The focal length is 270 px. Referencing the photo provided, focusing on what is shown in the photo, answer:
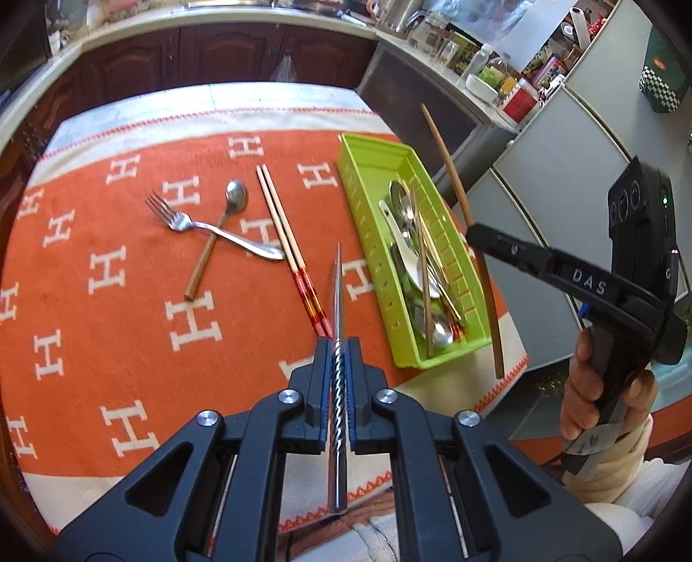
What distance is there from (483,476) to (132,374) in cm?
24.1

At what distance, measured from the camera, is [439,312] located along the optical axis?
279 millimetres

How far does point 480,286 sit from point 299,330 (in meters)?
0.20

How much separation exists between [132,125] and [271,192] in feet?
0.94

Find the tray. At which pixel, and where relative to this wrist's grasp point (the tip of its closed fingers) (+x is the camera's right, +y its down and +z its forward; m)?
(372,242), offset (0.034, -0.066, 0.144)

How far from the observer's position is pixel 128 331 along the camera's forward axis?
0.574 ft

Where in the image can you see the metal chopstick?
(337, 303)

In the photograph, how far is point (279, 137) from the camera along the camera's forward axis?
1.141ft

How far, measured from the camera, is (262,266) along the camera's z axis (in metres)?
0.25

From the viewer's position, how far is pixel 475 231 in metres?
0.16

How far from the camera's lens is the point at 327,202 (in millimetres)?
315

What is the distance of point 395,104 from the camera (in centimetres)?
81.2

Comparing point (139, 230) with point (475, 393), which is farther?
point (475, 393)

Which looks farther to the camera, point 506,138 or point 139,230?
point 506,138

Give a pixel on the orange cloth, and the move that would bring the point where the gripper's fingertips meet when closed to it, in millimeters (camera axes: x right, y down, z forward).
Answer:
[130,329], offset (-183, 15, 46)

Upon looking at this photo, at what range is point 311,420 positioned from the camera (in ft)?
0.24

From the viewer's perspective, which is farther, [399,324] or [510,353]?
[510,353]

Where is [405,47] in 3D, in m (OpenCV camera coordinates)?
(0.244, -0.829, 0.697)

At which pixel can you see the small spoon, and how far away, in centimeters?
(235, 196), 26.4 centimeters

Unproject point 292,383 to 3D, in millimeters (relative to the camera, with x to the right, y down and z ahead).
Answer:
(-17, 40, 89)

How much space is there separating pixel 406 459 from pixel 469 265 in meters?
0.27
